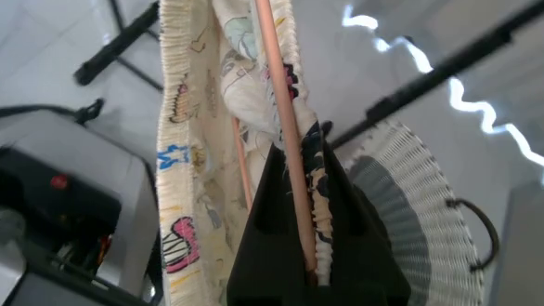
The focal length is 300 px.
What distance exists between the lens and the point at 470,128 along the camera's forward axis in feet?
4.33

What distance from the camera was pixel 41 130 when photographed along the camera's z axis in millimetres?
638

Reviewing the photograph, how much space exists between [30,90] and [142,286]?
0.69m

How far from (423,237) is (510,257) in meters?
0.70

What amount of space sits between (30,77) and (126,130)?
324 mm

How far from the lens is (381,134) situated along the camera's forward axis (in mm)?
692

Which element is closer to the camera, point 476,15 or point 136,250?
point 136,250

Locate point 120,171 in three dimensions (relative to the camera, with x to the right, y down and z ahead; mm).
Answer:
(-337, 41, 664)

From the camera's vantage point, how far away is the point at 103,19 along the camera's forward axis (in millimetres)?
1003

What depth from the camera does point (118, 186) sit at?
65.7 centimetres

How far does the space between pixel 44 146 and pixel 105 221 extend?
0.21 m

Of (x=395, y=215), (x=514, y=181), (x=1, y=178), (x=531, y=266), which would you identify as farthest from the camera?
(x=514, y=181)

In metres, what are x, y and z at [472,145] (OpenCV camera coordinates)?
(0.882, -0.033, 1.306)

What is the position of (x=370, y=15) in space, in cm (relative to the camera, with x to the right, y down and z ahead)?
(42.5, -59.1, 127.5)

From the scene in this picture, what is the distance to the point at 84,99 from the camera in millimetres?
925

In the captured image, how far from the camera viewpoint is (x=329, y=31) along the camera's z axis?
4.088ft

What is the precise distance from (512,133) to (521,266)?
61.3 cm

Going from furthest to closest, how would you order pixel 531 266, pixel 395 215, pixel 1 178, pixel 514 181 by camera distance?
pixel 514 181 > pixel 531 266 > pixel 395 215 > pixel 1 178

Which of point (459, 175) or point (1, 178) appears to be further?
point (459, 175)

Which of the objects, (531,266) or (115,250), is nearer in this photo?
(115,250)

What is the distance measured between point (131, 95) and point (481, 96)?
4.668ft

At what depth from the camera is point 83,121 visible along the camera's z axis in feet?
2.38

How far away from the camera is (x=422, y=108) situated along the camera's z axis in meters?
1.27
